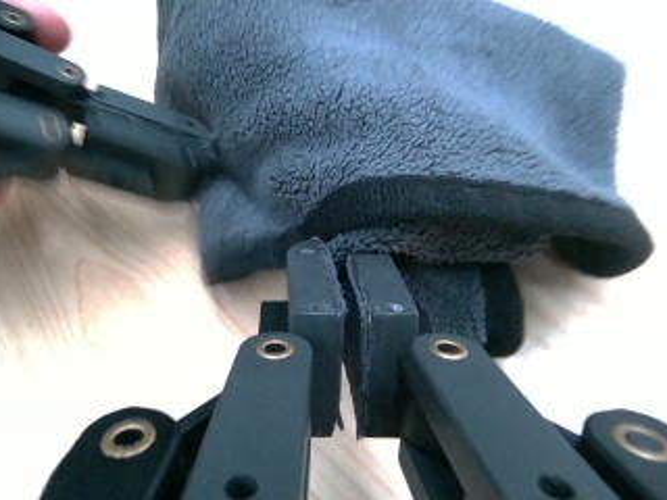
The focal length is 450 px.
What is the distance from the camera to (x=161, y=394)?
0.127 meters

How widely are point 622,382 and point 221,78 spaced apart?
140 millimetres

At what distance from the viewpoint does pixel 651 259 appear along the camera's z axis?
14.0 centimetres

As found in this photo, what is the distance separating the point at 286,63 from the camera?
0.126 metres

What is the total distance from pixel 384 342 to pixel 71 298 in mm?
122

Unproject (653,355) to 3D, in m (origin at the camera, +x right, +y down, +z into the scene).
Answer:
(0.083, 0.027, 0.124)

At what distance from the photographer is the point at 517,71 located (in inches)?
5.80

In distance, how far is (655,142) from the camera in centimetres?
16.5

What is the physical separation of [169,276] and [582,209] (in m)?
0.121

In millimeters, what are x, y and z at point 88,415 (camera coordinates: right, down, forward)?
(-71, 48, 125)

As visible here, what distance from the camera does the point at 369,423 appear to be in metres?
0.080

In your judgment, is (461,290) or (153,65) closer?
(461,290)

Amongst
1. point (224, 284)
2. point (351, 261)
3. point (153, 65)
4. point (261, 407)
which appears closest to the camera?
point (261, 407)

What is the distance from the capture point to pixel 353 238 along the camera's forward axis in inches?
4.01

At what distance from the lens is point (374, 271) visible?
9.0 centimetres

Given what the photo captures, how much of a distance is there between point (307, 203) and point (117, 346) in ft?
0.261

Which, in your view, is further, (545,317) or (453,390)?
(545,317)

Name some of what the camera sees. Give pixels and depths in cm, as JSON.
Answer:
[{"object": "cloth", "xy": [399, 115], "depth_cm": 11.1}]
